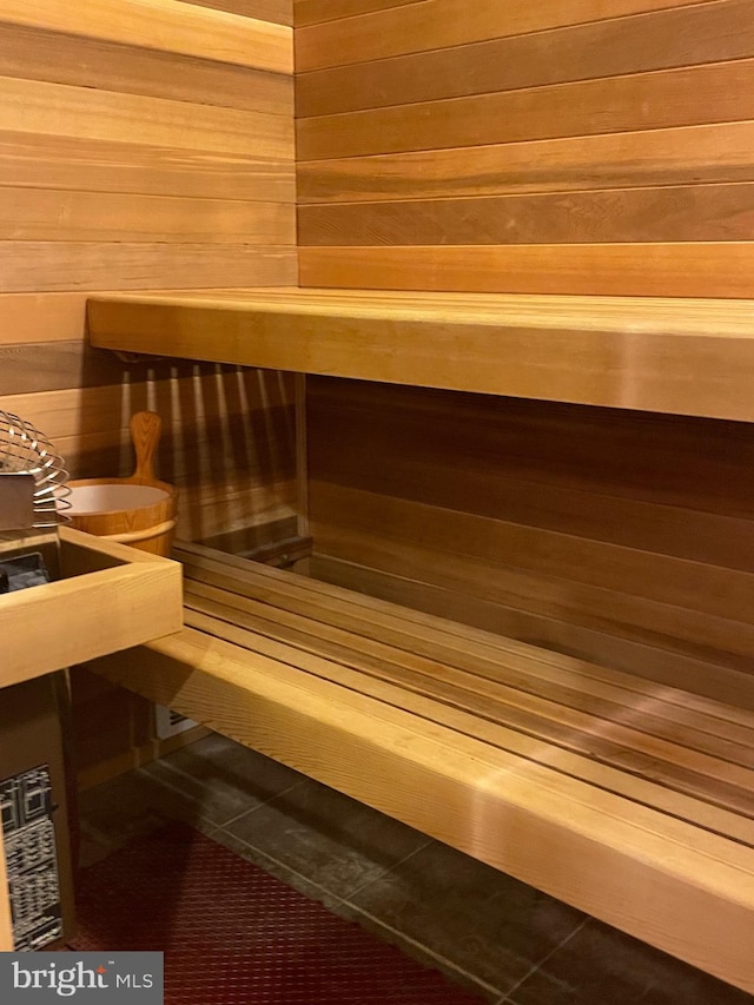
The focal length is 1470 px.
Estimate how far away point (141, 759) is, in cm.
329.4
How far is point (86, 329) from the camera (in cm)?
304.1
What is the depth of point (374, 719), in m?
2.49
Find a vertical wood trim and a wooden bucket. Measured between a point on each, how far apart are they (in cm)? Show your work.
Vertical wood trim: pixel (302, 456), depth ≈ 353.6 cm
Wooden bucket: pixel (130, 497), depth ≈ 300.1 cm
Difference across the image ≈ 33.8 cm
Depth difference = 353.6 - 300.1 = 53.5 cm
Total distance = sqrt(difference across the image^2 + depth difference^2) = sqrt(33.8^2 + 53.5^2) = 63.3 cm
